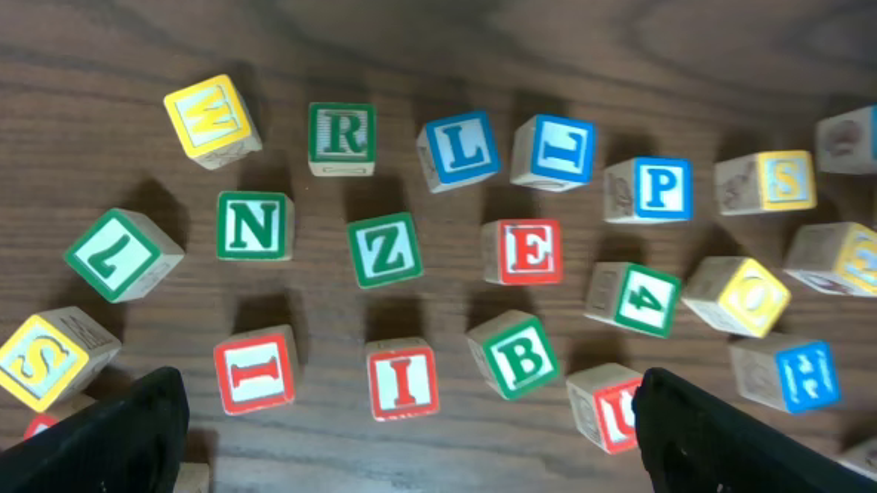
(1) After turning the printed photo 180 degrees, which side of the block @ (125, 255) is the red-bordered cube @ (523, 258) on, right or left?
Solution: Left.
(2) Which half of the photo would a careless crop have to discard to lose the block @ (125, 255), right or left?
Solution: Left.
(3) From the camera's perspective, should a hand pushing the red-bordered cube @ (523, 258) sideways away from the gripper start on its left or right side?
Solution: Left.
